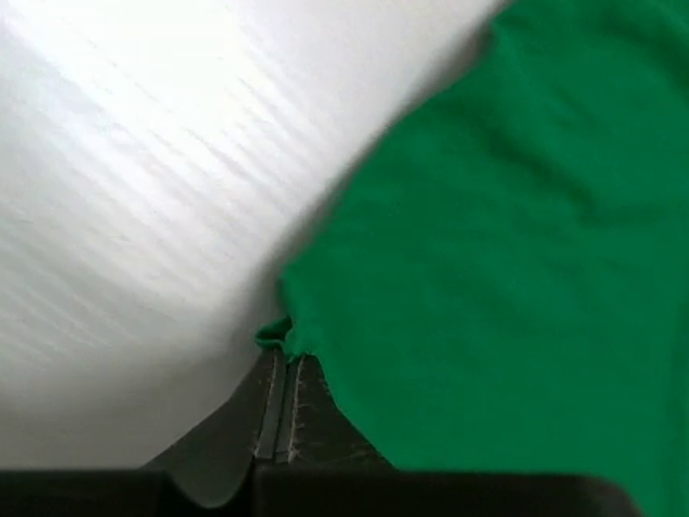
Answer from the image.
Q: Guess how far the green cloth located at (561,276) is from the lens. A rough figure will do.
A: approximately 228 mm
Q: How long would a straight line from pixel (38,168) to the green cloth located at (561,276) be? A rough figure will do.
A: approximately 175 mm
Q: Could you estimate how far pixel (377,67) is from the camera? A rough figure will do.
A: approximately 170 mm
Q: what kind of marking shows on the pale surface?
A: Faint streaky lines, like wood grain
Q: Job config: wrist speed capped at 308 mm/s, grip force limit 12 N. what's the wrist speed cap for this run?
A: The wrist speed is capped at 308 mm/s.
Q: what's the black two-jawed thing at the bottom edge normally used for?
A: It's a gripper, used for grasping and holding objects.
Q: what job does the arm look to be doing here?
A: Gripping fabric by its edge, maybe to move or fold it
